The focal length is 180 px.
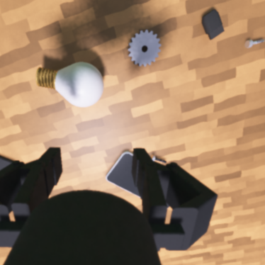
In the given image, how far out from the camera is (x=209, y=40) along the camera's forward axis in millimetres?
275

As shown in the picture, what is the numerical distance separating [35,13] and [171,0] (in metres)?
0.178

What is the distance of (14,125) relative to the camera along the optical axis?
26.8 centimetres

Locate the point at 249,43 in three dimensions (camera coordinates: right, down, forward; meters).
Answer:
(0.151, -0.119, 0.276)

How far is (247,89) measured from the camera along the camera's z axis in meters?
0.310

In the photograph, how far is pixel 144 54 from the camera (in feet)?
0.833

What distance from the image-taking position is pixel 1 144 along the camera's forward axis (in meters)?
0.276

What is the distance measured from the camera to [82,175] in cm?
32.2

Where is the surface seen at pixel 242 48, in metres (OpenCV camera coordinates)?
(0.147, -0.117, 0.286)

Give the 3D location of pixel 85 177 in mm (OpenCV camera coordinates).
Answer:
(-93, 87, 325)

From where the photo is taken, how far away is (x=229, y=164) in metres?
0.359

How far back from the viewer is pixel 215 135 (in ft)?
1.090

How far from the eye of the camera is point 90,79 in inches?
8.43
